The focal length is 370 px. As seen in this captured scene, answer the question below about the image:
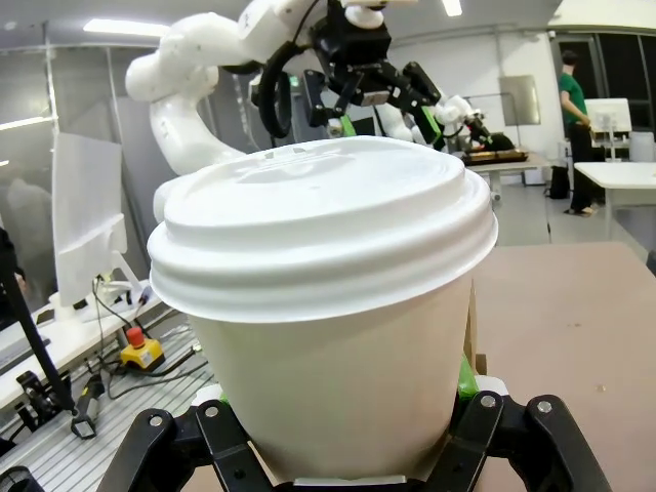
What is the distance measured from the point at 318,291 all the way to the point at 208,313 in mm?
21

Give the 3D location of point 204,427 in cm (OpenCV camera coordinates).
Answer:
(-3.3, 4.7, 8.9)

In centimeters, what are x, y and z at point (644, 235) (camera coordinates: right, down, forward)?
(296.0, -17.5, 259.3)

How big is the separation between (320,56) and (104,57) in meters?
2.99

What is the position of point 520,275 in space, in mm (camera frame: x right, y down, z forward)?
(324, 36, 575)

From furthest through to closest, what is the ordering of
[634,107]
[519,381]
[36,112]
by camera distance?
[634,107]
[36,112]
[519,381]

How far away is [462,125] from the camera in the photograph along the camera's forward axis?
193.7cm

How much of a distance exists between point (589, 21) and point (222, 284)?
6.63m

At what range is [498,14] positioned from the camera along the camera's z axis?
4.09 meters

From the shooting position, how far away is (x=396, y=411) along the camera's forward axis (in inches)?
3.03

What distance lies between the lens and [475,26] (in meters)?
4.71

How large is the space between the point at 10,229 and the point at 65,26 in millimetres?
1530

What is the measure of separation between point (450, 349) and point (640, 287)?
567mm

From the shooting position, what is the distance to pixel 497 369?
369 millimetres

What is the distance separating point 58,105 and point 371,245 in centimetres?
301.9

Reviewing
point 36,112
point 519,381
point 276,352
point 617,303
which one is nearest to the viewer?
point 276,352

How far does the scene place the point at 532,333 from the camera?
0.41m

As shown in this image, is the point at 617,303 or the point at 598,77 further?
the point at 598,77

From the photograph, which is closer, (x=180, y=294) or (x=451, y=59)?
(x=180, y=294)

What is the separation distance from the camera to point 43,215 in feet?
6.79

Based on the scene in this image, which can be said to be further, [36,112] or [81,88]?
[81,88]

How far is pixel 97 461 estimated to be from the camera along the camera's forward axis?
1.568 feet

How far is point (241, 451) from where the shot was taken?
8.2 centimetres
